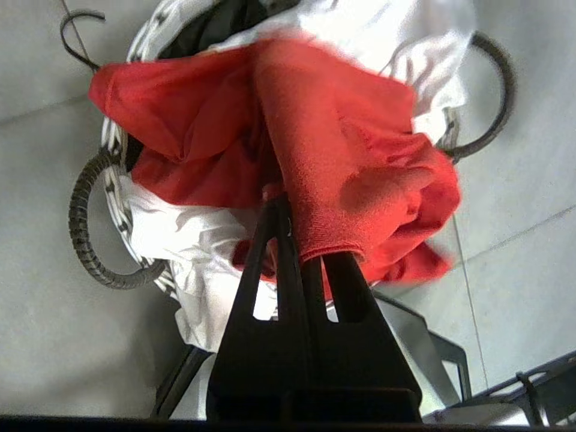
[request] Is it the spot at (45, 111) or the spot at (386, 57) that's closer to the camera?
[reply] The spot at (386, 57).
[request] Which is farther from the spot the photo was taken from, the spot at (32, 311) or the spot at (210, 156)?
[reply] The spot at (32, 311).
[request] i need the depth for the spot at (200, 98)
[reply] 32.5 centimeters.
